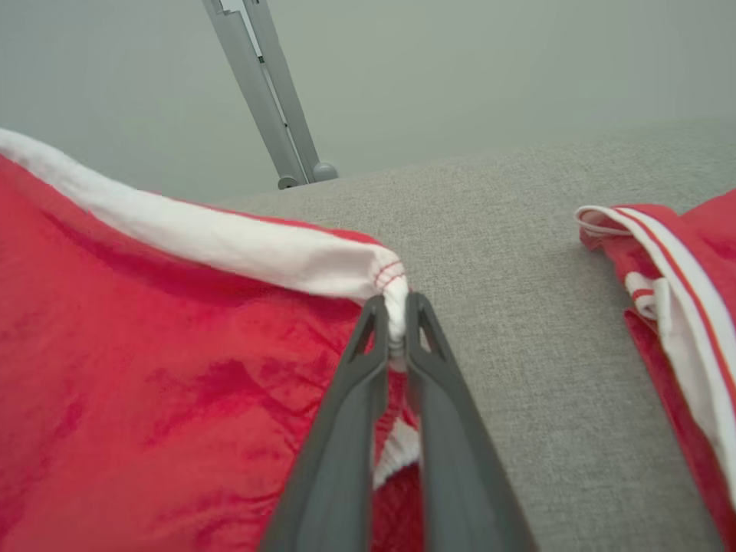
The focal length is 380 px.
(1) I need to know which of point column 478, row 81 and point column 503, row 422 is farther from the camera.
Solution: Point column 478, row 81
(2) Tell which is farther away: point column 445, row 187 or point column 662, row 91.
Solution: Point column 662, row 91
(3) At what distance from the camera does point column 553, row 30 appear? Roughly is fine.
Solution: About 0.47m
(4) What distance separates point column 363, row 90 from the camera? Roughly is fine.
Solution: About 0.54m
